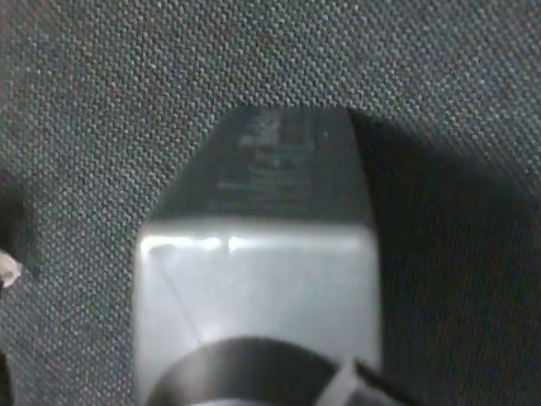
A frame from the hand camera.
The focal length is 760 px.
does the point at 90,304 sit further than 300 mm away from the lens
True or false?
false

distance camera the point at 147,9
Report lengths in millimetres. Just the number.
193

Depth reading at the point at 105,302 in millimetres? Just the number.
214

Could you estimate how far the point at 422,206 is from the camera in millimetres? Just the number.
203

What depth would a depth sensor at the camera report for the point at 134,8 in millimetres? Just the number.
193

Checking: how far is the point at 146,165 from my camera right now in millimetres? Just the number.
203

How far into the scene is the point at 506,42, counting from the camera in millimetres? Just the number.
191

